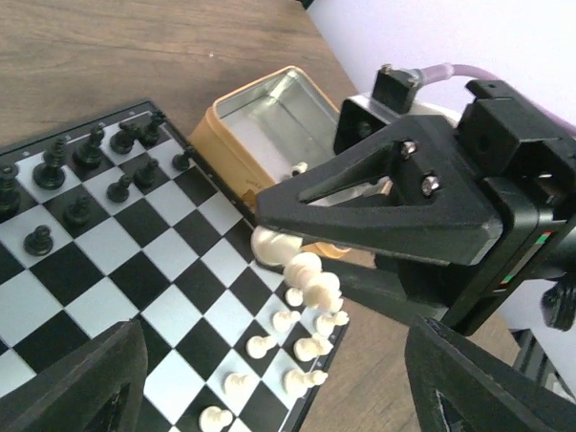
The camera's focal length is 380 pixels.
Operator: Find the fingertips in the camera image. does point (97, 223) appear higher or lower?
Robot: Higher
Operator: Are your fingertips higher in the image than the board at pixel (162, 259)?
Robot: No
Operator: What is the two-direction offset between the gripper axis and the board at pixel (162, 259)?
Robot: 8.2 cm left, then 7.9 cm down
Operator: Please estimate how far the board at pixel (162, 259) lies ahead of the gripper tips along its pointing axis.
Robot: About 16.0 cm
